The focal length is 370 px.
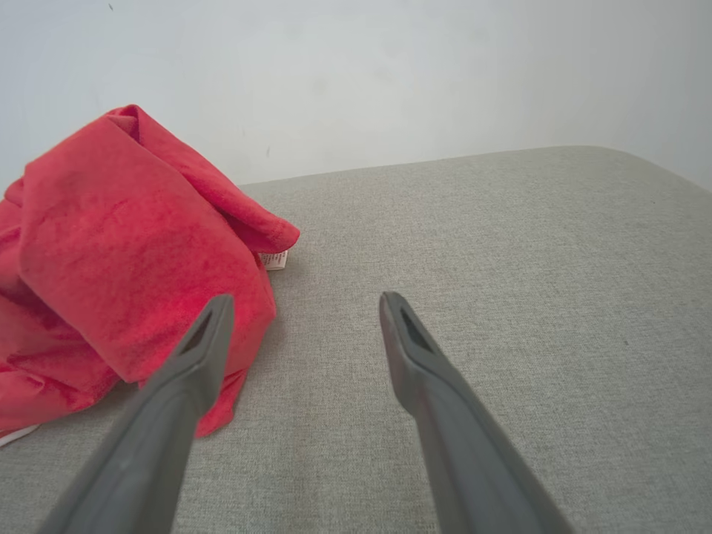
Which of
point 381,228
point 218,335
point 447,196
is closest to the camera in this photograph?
point 218,335

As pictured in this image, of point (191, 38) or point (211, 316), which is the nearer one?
point (211, 316)

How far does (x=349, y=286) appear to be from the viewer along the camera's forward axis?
261 mm

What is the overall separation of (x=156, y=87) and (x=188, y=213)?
541 mm

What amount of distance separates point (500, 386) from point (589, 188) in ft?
0.847

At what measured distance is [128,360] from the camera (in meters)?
0.158

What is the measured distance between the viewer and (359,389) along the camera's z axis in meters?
0.198

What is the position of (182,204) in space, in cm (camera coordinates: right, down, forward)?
(-8.5, -3.1, 17.3)

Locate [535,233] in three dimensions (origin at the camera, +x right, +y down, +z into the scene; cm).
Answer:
(13.9, -2.5, 29.9)

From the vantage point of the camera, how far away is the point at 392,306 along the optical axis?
0.349 feet

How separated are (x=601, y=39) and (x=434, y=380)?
0.688m

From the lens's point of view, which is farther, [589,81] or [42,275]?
[589,81]

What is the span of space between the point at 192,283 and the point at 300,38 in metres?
0.514

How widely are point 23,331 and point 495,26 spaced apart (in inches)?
25.67

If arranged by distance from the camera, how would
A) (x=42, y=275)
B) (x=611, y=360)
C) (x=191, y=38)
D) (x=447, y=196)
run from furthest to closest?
(x=191, y=38)
(x=447, y=196)
(x=611, y=360)
(x=42, y=275)

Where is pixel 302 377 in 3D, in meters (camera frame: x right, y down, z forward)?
(-0.031, 0.064, 0.205)

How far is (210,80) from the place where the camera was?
576 mm

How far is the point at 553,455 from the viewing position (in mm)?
168

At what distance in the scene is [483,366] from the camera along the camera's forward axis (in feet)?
0.669

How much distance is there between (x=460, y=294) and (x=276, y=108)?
491 millimetres

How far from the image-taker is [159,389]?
0.229ft

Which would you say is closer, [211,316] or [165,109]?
[211,316]

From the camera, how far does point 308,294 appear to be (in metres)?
0.257
